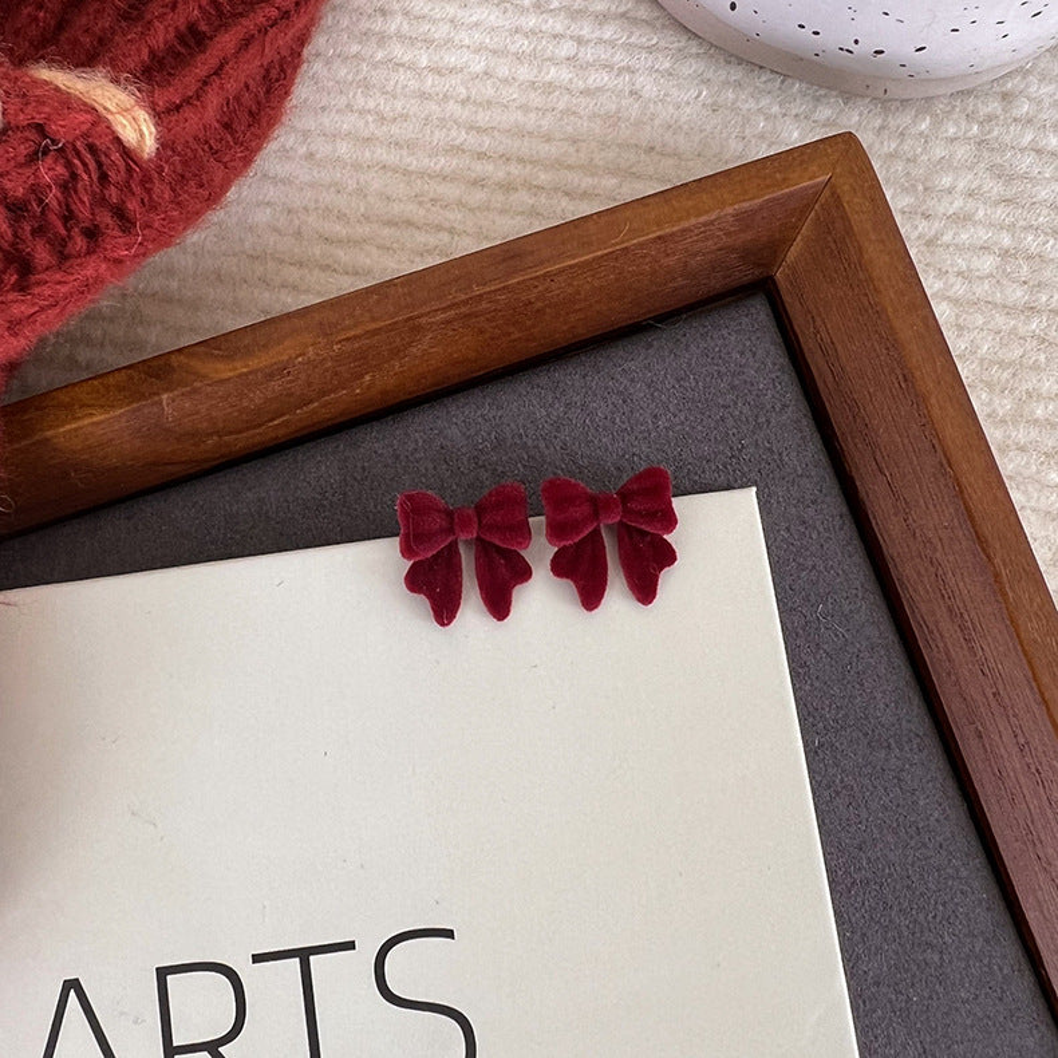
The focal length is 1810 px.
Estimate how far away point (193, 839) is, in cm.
23.6
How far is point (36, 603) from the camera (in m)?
0.24
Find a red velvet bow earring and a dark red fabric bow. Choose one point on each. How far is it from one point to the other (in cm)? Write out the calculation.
Red velvet bow earring: pixel (631, 522), depth ~ 24.2 cm
Dark red fabric bow: pixel (443, 548), depth ~ 24.2 cm
Difference in the image plane ~ 2.5 cm
Depth difference = 24.2 - 24.2 = 0.0 cm
Distance = sqrt(difference in the image plane**2 + depth difference**2) = sqrt(2.5**2 + 0.0**2) = 2.5 cm
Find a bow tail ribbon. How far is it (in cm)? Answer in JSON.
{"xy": [584, 567], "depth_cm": 24.1}
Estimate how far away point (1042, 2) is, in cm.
25.3
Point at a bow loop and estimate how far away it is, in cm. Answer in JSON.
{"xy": [648, 501], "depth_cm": 24.2}
